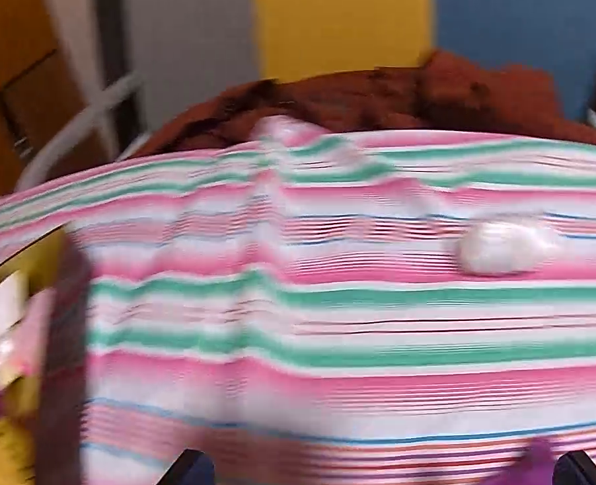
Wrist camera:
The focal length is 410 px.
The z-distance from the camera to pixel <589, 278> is 23.2 cm.
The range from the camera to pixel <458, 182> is 32.6 cm.
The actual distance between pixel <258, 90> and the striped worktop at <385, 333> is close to 52.5 cm.
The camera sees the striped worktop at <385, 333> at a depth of 23.6 cm.
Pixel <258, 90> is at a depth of 64.2 cm.
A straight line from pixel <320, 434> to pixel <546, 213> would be 24.2 cm long.
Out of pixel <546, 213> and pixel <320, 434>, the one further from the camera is pixel <546, 213>.
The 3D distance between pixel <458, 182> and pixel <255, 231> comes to 17.3 cm.
